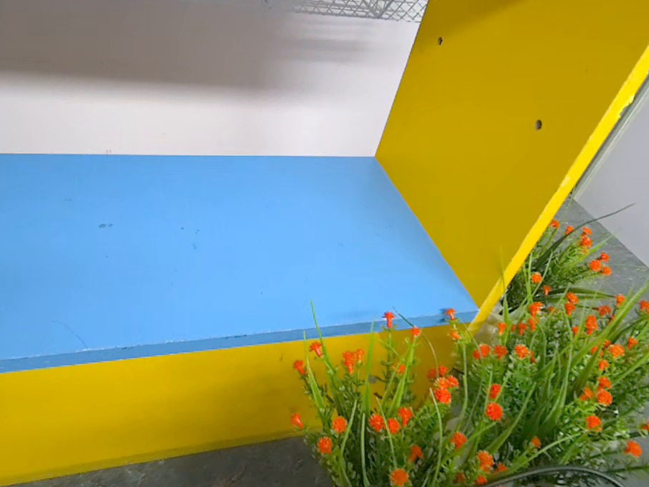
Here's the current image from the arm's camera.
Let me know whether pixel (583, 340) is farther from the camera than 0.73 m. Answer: No.
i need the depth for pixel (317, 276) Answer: About 36.6 cm.
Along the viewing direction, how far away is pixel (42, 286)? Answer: About 29.2 cm.
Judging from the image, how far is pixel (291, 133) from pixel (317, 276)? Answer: About 36.0 cm.
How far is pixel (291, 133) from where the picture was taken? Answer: About 68.2 cm.
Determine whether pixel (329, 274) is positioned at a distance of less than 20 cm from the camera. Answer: No.
